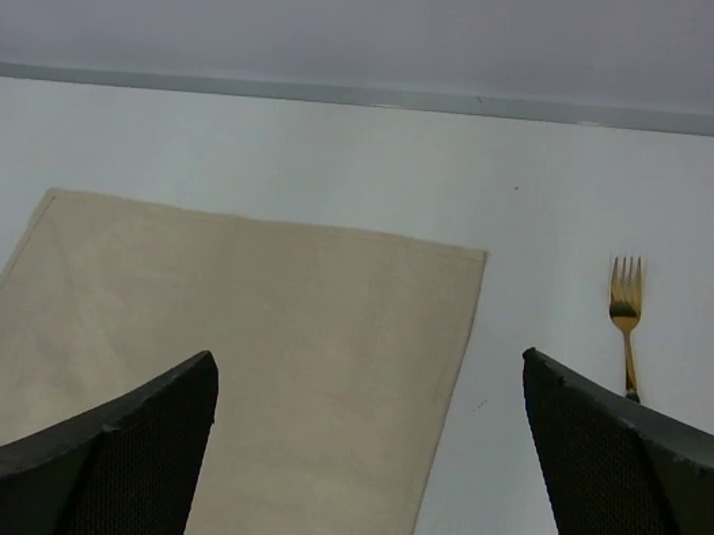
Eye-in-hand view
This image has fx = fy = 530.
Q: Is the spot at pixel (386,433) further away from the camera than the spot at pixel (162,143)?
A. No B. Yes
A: A
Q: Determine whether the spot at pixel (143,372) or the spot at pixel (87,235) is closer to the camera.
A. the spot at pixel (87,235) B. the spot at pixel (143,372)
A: B
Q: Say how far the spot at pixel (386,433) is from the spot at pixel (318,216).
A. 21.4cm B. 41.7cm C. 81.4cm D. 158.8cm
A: A
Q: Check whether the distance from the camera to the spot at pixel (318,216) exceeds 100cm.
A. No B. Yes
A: A
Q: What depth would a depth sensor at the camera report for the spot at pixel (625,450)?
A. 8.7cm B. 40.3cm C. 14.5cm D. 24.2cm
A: A
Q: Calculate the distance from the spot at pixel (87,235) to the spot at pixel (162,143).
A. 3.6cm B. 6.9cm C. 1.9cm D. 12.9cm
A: D
